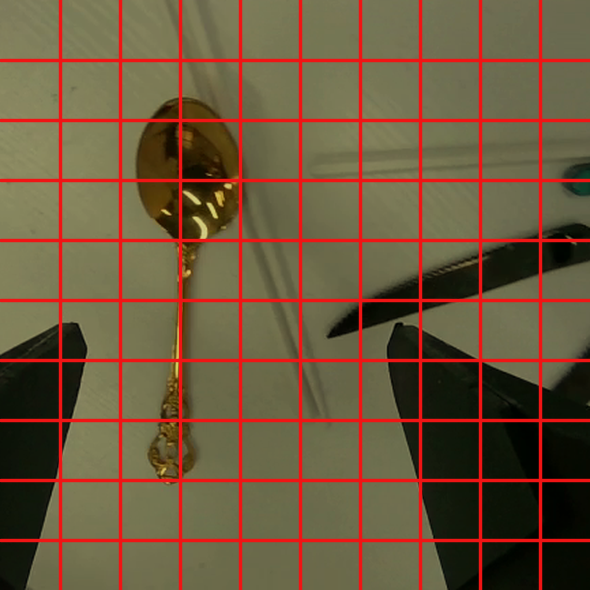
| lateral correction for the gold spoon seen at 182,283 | left by 23mm |
